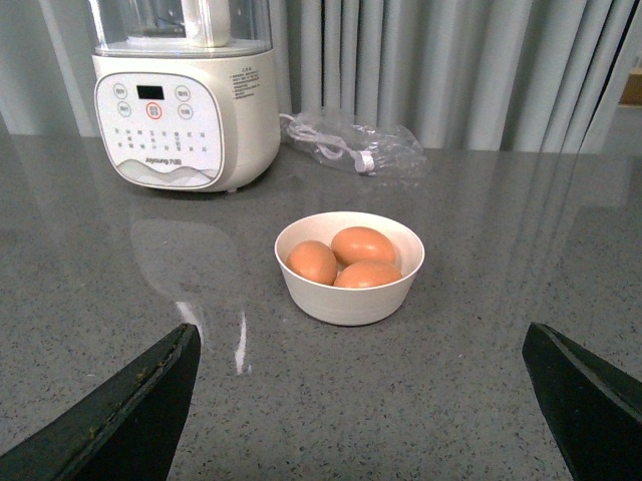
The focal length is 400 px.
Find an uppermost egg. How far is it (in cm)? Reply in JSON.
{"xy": [363, 244], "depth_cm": 34.3}
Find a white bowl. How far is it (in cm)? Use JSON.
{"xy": [346, 301], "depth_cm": 28.4}
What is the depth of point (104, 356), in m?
0.281
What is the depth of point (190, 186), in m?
0.482
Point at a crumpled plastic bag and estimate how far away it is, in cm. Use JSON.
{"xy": [350, 144], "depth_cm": 63.3}
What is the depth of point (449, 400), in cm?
25.2
